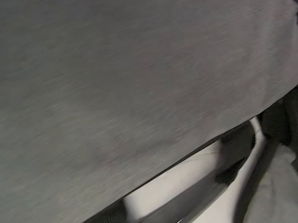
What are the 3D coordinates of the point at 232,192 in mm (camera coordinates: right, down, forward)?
(95, 86, 265)

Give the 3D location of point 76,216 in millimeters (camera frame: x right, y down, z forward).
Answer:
(-52, 73, 189)

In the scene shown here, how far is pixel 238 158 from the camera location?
252 mm

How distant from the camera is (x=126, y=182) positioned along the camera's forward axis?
0.652 feet

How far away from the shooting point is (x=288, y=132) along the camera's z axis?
0.26 metres

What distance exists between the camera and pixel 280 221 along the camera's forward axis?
0.824ft

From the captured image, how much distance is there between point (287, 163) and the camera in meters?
0.26

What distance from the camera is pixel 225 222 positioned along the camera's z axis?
26.2 centimetres

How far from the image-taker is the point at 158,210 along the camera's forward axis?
239mm

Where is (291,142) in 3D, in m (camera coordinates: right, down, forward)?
(0.162, 0.033, 0.259)

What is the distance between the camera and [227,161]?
0.828ft

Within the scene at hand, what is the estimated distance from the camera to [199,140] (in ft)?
0.70
